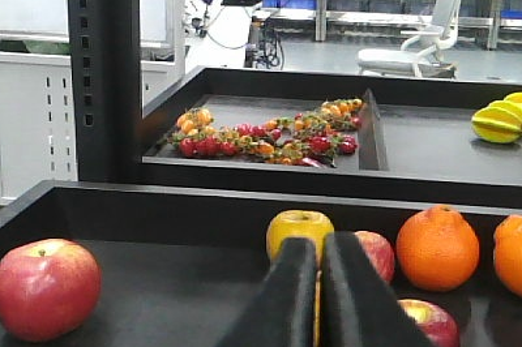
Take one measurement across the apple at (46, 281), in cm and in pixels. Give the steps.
Physical size ≈ 9.2 cm
Edge pixels: (46, 239), (46, 341)
Size in the image = 341 − 239 = 102 px
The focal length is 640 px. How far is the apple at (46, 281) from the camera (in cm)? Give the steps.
Distance = focal length × physical size / size in the image = 640 × 9.2 / 102 = 57.7 cm
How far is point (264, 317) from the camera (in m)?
0.086
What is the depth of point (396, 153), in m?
1.199
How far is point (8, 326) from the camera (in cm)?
57.7
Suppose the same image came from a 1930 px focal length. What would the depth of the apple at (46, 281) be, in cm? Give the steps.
Distance = focal length × physical size / size in the image = 1930 × 9.2 / 102 = 174.1 cm
